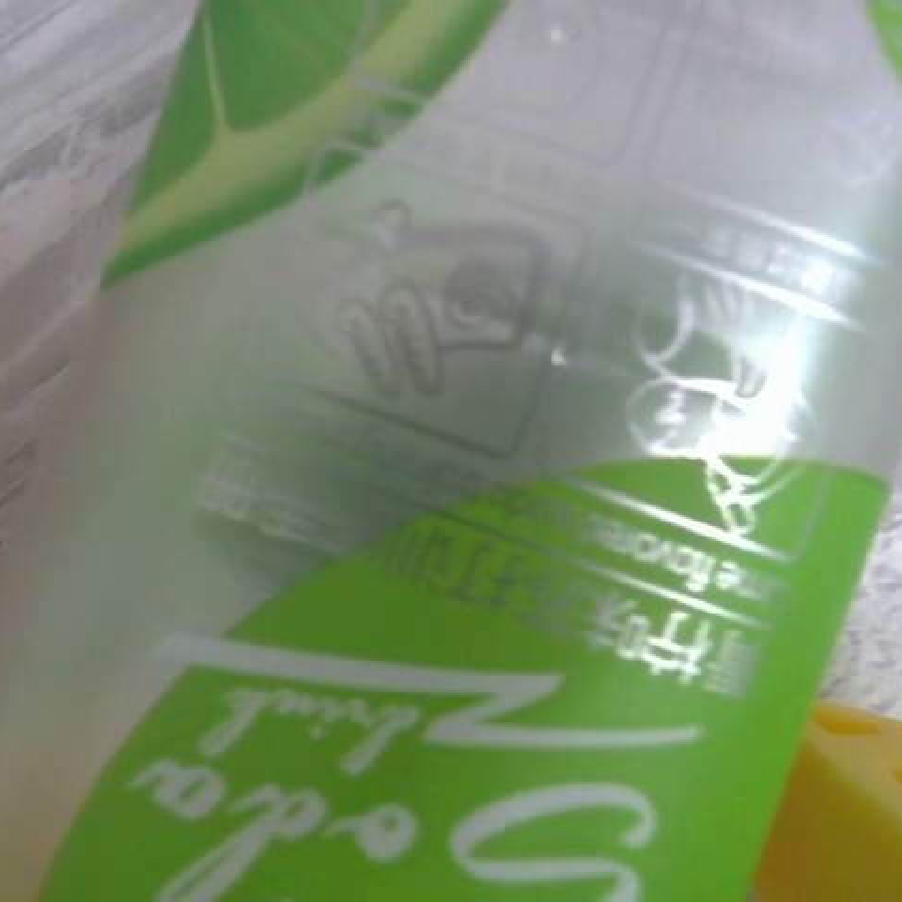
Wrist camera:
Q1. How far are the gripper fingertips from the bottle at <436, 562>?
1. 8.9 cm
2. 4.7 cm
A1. 2

